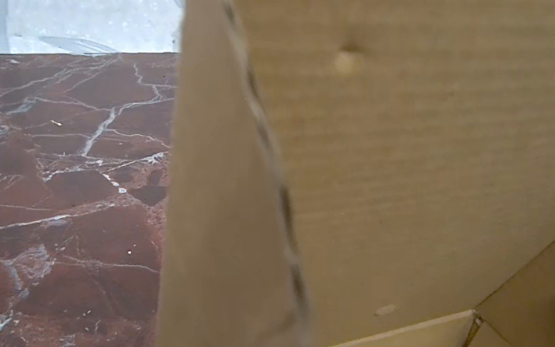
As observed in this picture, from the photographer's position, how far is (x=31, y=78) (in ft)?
1.473

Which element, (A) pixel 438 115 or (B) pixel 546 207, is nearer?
(A) pixel 438 115

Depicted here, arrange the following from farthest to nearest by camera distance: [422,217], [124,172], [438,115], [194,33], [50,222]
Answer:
[124,172] → [50,222] → [422,217] → [438,115] → [194,33]

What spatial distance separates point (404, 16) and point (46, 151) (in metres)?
0.345

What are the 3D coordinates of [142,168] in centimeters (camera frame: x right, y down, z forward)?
(-10.5, -0.4, 35.2)

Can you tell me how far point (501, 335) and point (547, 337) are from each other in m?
0.018

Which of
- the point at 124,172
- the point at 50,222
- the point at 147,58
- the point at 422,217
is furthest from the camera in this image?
the point at 147,58

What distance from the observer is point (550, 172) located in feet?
0.421

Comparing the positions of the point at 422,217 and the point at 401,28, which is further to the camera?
the point at 422,217

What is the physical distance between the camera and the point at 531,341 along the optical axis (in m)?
0.182

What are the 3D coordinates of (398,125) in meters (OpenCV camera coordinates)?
(0.024, -0.009, 0.092)

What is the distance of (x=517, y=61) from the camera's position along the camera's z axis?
8.8 cm

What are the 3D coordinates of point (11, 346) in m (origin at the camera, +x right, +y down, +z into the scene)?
(-0.129, 0.079, 0.217)

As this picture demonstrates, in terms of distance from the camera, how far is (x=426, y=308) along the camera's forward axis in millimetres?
180

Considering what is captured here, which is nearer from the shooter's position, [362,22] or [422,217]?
[362,22]

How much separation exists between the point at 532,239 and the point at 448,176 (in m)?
0.071

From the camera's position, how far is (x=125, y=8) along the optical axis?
547mm

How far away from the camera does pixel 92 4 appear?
532 mm

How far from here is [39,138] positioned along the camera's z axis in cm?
36.5

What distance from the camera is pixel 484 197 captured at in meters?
0.127

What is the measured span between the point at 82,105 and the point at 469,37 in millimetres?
402
